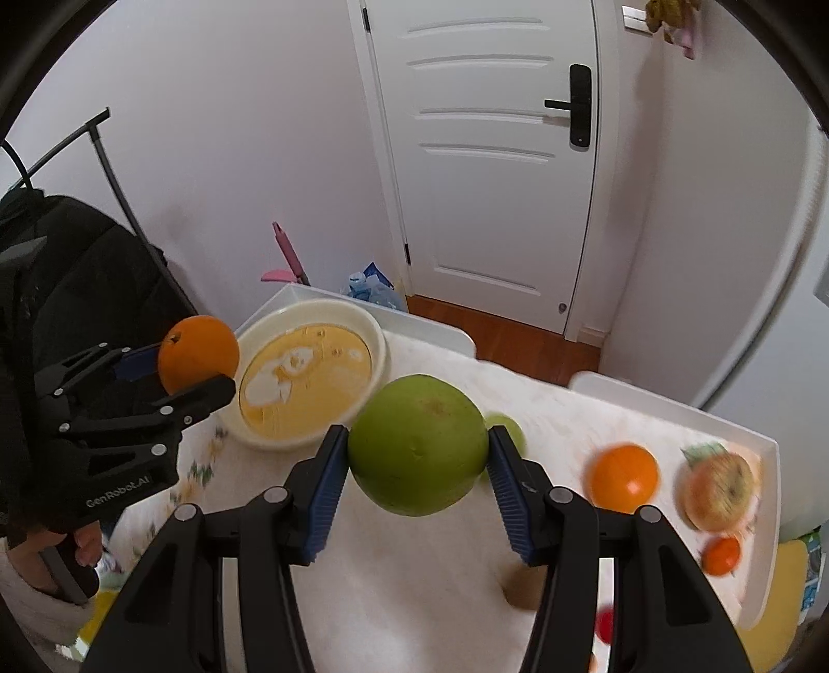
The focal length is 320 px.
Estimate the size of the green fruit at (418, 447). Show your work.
Actual size ≈ 4.7 cm
Edge pixels: (370, 399), (465, 494)
Size in the image = √((465 − 370)² + (494 − 399)²) = 134 px
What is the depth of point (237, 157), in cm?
62.7
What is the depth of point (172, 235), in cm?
55.8
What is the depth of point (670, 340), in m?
0.427
